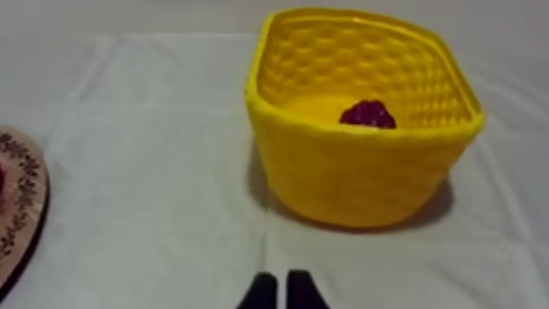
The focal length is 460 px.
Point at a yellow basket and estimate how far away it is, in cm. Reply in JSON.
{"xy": [354, 174], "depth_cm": 30.9}
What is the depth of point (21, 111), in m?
0.455
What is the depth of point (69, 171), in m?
0.389
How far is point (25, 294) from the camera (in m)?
0.288
